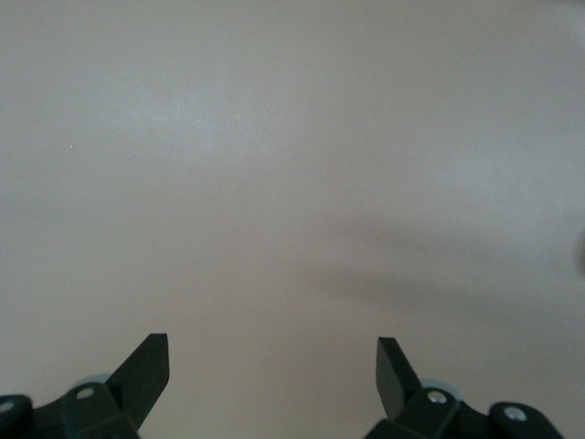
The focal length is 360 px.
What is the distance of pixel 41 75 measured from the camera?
1.900 feet

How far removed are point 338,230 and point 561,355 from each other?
17.97 inches

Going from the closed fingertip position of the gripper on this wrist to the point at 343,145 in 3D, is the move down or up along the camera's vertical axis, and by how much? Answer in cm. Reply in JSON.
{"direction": "up", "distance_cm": 19.0}

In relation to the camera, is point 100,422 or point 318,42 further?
point 318,42

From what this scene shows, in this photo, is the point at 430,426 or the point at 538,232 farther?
the point at 538,232

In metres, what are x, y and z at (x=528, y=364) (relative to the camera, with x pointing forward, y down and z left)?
(0.625, 0.251, -0.416)

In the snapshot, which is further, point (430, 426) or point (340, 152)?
point (340, 152)

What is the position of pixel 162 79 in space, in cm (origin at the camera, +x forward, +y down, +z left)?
(57.7, -23.6, 21.8)

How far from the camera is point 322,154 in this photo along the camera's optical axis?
58.7 centimetres

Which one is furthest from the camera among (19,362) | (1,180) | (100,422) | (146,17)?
(19,362)

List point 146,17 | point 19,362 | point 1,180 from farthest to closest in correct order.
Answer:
point 19,362, point 1,180, point 146,17

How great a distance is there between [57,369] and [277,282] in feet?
1.44

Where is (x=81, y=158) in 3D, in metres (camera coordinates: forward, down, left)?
(0.595, -0.110, 0.362)

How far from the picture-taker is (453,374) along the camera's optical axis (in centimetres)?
62.9

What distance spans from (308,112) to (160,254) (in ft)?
1.15

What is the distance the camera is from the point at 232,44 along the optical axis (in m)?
0.57

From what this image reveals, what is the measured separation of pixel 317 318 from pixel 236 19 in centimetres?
51.5

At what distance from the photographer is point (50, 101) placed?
58.4cm

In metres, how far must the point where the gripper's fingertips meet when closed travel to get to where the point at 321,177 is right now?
0.45

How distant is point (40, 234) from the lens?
613 mm

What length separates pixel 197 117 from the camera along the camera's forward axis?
0.58 meters

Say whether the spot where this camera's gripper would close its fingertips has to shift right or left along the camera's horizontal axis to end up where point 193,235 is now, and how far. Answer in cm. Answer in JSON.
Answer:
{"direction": "left", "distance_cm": 16.5}

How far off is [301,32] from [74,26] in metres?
0.37

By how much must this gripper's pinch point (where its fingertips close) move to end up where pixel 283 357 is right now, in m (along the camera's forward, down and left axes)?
(0.468, 0.177, 0.010)

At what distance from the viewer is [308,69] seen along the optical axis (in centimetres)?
57.1

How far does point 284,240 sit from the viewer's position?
60.6cm

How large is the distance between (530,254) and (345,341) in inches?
13.81
